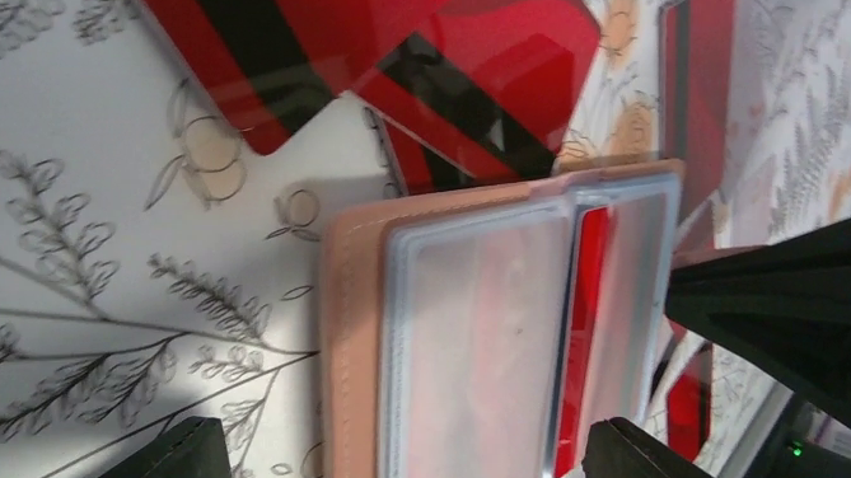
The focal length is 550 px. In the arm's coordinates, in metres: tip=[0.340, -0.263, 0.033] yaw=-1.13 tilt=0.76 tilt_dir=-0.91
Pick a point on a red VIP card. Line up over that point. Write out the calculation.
Red VIP card: pixel (281, 18)
Going straight down, the gripper lands at: (356, 412)
Gap right in the picture ~ -0.007 m
Gap up in the picture ~ 0.071 m
Picture right, in the arm's axes = (cos(yaw), sin(yaw)) = (cos(-1.13), sin(-1.13)) = (0.427, -0.904)
Picture up, in the arm's axes = (-sin(yaw), cos(yaw)) = (0.904, 0.427)
Move = gap right * picture right + gap up * picture up = -0.007 * (0.427, -0.904) + 0.071 * (0.904, 0.427) = (0.061, 0.037) m
Target = tip + move = (0.340, -0.263) + (0.061, 0.037) = (0.401, -0.226) m
Length of the move = sqrt(0.061**2 + 0.037**2) = 0.071 m
Lined up to begin with (within 0.02 m)? 0.071 >= 0.02, so no
